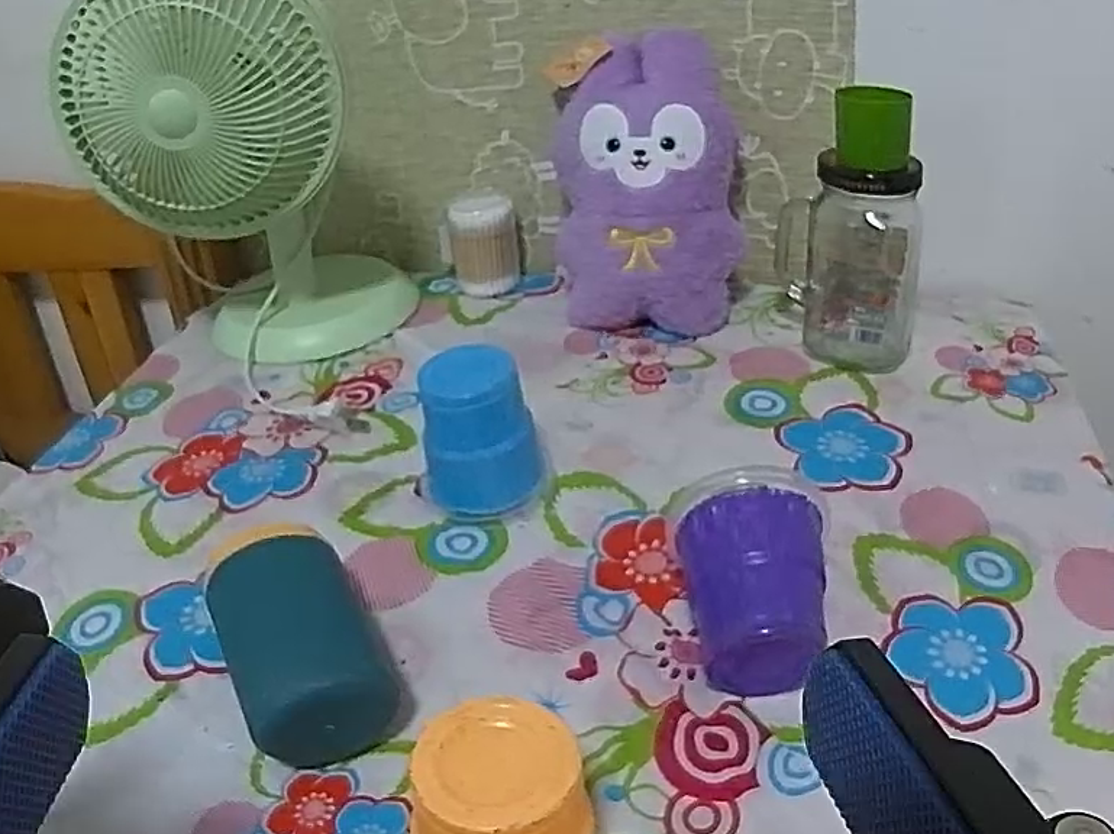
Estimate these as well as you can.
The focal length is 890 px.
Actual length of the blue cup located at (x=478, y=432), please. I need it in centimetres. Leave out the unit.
9.4
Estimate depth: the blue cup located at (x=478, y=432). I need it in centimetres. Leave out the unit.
45.9
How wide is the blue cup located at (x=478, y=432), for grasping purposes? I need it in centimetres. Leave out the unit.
6.0
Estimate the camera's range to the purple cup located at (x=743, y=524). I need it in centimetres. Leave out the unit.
35.8
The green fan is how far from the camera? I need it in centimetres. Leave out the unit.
53.7
